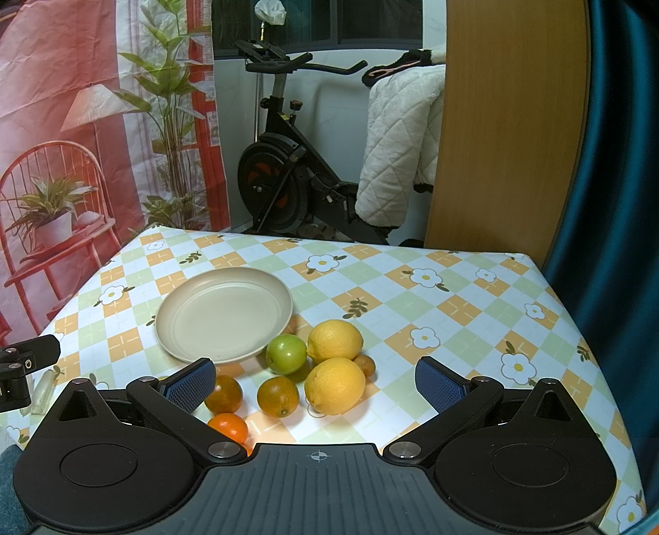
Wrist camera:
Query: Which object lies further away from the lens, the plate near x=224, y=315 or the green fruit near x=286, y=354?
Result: plate
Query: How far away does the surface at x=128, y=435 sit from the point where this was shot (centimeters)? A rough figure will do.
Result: 5
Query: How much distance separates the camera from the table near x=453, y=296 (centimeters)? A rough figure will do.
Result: 46
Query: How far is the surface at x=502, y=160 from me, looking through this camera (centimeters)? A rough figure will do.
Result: 52
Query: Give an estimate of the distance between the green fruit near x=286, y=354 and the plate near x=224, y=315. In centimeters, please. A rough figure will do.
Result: 14
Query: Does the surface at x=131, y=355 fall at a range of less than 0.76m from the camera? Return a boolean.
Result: true
